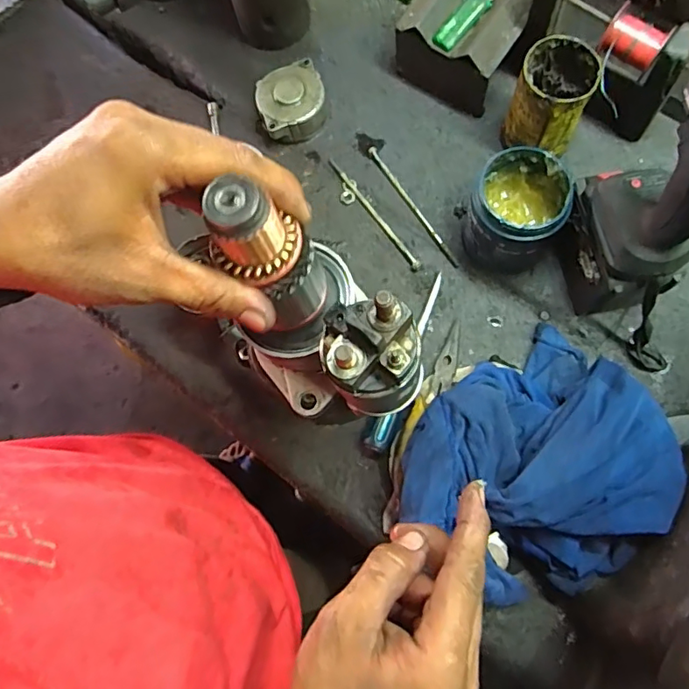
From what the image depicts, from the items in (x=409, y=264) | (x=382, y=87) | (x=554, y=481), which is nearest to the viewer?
(x=554, y=481)

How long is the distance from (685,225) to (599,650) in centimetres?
34.0

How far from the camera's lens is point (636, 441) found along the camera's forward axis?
422mm

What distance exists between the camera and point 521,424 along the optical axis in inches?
17.47

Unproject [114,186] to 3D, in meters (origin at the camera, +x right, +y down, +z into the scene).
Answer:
(-0.095, -0.067, 0.224)

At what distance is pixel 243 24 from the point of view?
63.5 centimetres

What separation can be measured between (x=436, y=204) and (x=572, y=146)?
0.174 meters

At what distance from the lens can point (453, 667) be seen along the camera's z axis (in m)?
0.243

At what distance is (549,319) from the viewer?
0.542 m

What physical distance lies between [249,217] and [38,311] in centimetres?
152.5

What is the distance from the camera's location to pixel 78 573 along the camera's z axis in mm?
295

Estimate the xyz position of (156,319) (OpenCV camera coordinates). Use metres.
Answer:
(-0.197, -0.029, 0.576)

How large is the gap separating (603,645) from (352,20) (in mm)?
723

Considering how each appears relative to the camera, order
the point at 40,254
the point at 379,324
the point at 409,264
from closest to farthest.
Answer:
the point at 40,254 < the point at 379,324 < the point at 409,264

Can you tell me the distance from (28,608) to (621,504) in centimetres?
38.6

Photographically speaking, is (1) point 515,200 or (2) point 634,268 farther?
(1) point 515,200

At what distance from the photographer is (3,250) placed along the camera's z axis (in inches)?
9.08

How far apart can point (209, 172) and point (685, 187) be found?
32.3cm

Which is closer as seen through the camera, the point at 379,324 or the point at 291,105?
the point at 379,324

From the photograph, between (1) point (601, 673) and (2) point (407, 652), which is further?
(1) point (601, 673)

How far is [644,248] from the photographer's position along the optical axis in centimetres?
41.2

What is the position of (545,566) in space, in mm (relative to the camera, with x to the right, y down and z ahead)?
(173, 187, 452)

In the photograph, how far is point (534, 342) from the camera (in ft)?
1.751
